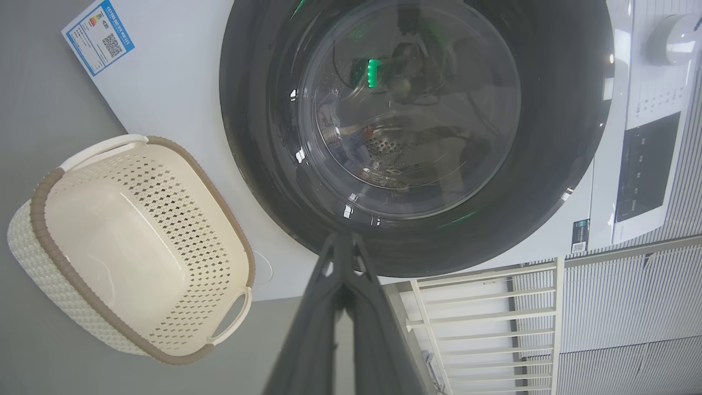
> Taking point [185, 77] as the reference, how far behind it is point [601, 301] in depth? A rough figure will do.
approximately 0.90 m
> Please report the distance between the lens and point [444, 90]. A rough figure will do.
approximately 0.33 m
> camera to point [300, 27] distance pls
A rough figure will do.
approximately 0.31 m
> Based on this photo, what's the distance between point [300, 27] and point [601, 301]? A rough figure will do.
approximately 1.78 m
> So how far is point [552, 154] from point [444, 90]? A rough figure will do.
approximately 0.15 m
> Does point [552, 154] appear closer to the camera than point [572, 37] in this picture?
no
